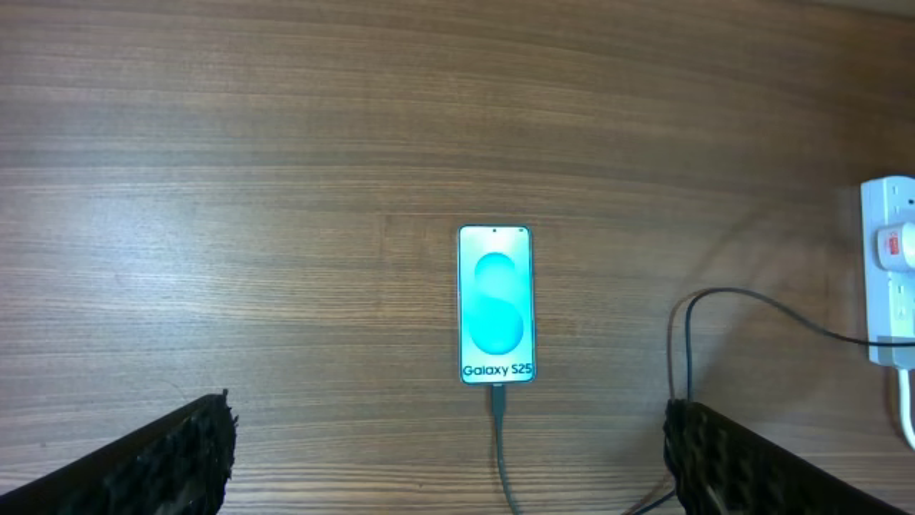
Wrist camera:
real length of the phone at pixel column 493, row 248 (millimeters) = 144
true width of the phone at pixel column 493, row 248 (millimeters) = 69
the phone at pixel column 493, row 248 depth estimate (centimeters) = 43.6
